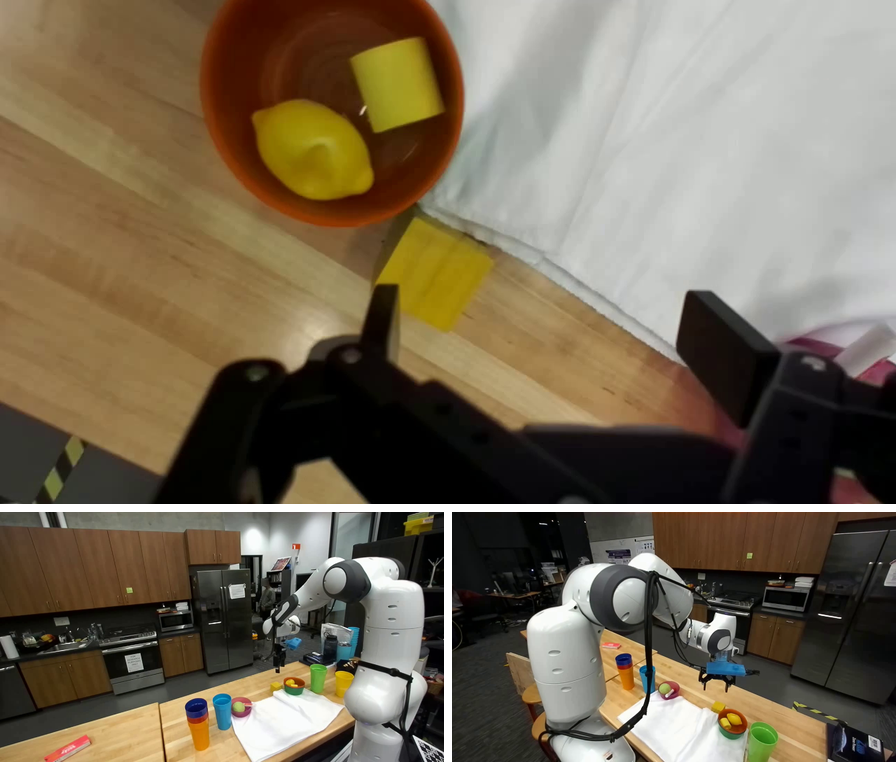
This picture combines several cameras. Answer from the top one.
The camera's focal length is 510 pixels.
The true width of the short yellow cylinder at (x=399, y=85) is 4 centimeters.
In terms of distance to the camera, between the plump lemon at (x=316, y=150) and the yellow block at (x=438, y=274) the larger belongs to the yellow block.
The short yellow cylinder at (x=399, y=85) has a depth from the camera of 23 centimeters.
